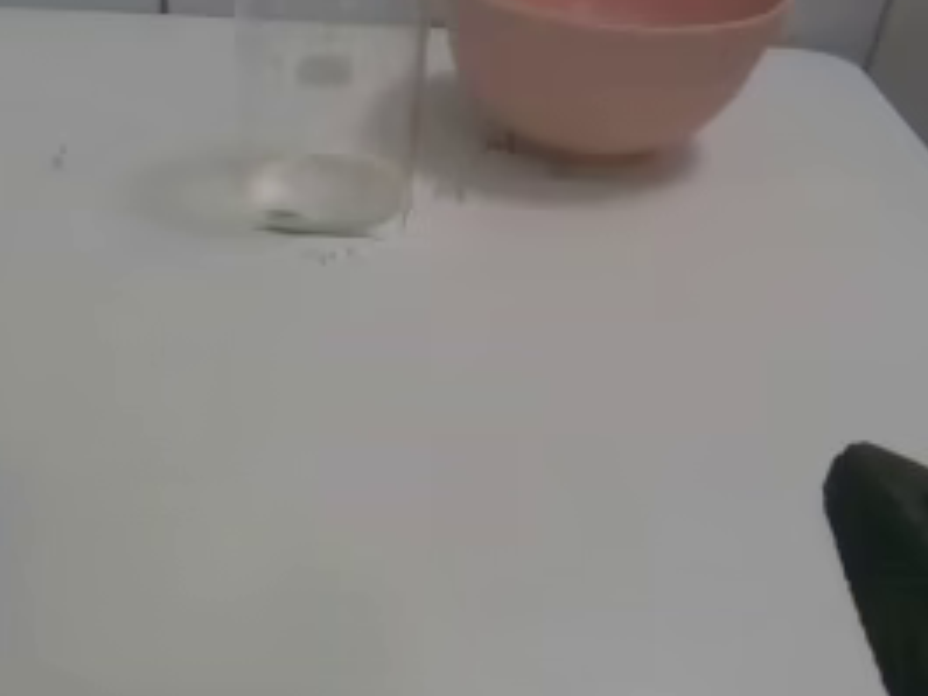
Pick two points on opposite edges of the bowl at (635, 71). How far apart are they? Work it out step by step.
Physical size ≈ 12.8 cm
Edges: (453, 40), (775, 40)
Size in pixels = 775 − 453 = 322 px
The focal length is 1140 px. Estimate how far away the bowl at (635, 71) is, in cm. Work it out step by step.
Depth = focal length × physical size ÷ size in pixels = 1140 × 12.8 ÷ 322 = 45.3 cm
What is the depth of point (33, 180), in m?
0.481
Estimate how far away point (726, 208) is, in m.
0.484
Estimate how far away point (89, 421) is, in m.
0.357
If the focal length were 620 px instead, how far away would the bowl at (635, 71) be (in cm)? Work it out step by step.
Depth = focal length × physical size ÷ size in pixels = 620 × 12.8 ÷ 322 = 24.6 cm
